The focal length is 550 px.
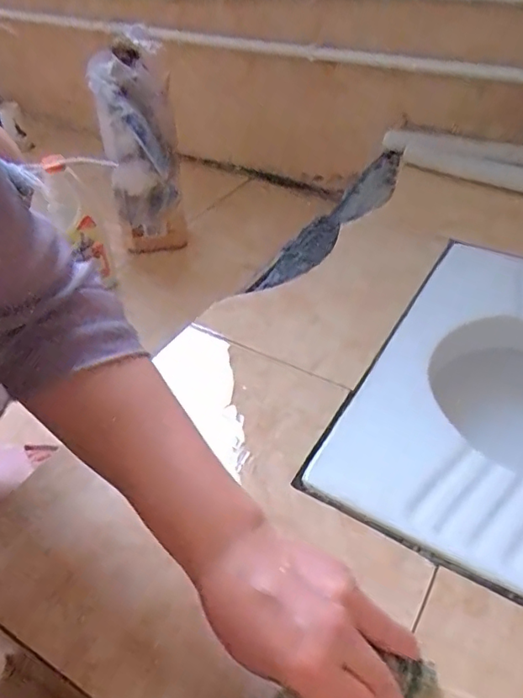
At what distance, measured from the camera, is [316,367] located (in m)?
0.521

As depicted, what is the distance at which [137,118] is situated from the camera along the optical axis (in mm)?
836

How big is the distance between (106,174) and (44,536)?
672mm

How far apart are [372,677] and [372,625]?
23mm

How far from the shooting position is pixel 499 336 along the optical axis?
0.597 m

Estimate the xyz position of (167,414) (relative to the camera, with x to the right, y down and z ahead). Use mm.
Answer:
(-55, 38, 318)

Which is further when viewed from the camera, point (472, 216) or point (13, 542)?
point (472, 216)

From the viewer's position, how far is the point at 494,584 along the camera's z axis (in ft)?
1.197

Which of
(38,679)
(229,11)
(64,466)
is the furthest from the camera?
(229,11)

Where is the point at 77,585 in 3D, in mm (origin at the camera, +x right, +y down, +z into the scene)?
(-124, 159, 367)

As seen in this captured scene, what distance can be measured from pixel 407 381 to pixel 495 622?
0.706 feet

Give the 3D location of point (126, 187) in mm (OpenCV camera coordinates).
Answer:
(-227, -271, 917)

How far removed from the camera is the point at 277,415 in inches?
18.43

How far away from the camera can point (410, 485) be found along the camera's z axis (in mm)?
418

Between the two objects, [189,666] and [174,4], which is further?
[174,4]

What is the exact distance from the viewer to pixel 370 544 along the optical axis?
0.383 m

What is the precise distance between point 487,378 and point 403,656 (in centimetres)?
37.3

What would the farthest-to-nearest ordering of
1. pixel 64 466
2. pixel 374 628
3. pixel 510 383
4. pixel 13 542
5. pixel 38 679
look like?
pixel 510 383
pixel 38 679
pixel 64 466
pixel 13 542
pixel 374 628

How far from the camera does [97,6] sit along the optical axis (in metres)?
1.133

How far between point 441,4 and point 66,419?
32.50 inches

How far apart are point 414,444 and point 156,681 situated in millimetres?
254

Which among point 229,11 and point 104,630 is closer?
point 104,630

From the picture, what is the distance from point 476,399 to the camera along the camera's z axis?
1.981 feet
